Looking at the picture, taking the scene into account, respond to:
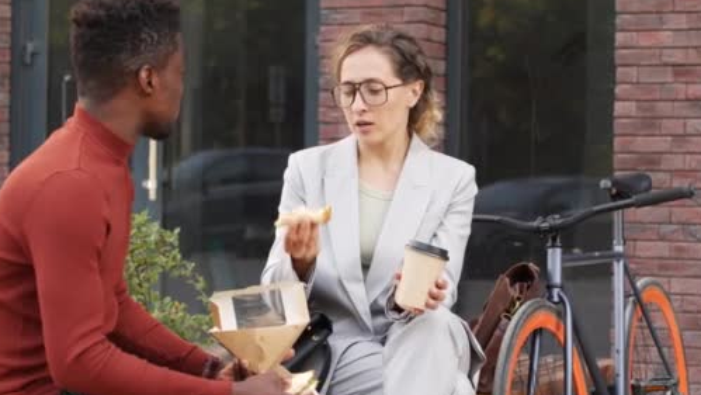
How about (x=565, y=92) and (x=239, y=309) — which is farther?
(x=565, y=92)

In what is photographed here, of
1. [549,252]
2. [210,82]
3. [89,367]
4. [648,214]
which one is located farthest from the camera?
[210,82]

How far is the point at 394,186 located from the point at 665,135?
3.35 m

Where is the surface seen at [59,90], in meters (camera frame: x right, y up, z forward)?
(-1.72, 0.63, 9.65)

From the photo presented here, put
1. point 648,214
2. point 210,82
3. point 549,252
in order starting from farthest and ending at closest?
point 210,82 > point 648,214 > point 549,252

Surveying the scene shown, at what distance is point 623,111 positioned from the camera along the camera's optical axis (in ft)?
25.9

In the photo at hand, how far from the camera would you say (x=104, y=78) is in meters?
3.35

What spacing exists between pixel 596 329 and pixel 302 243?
4226 mm

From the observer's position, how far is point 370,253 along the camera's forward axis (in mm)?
4656

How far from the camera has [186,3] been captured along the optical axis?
9256 millimetres

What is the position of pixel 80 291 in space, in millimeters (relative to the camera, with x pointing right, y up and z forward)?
(-520, -181, 3153)

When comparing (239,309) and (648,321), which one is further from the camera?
(648,321)

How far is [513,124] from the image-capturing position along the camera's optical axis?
330 inches

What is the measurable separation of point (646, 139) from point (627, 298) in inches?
89.7

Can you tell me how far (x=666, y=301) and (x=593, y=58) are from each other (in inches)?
98.1

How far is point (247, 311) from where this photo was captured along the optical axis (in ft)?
12.3

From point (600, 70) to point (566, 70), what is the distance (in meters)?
0.17

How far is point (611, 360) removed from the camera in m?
5.70

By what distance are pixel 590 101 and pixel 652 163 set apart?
583 mm

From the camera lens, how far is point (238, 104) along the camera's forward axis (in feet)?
29.9

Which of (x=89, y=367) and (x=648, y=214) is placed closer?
(x=89, y=367)

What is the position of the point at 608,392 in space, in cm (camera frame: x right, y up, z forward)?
(85, -64, 536)

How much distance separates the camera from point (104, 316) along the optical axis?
330 centimetres
